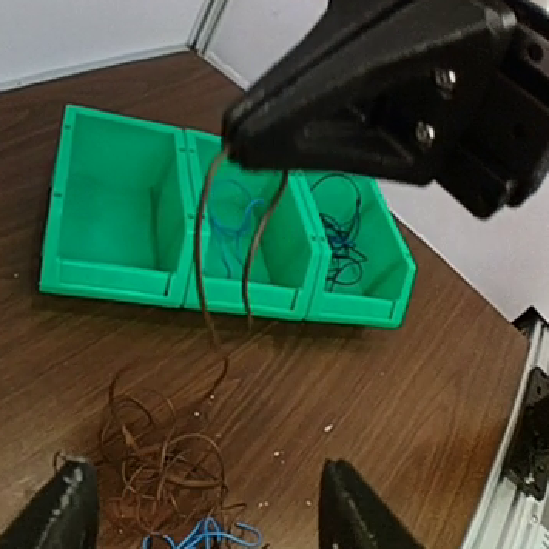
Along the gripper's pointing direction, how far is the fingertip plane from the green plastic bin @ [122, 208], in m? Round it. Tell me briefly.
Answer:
Roughly 0.41 meters.
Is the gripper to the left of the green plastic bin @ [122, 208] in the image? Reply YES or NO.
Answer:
NO
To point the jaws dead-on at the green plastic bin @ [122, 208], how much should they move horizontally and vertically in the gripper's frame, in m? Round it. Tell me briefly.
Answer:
Shift 0.09 meters to the left and 0.12 meters down.
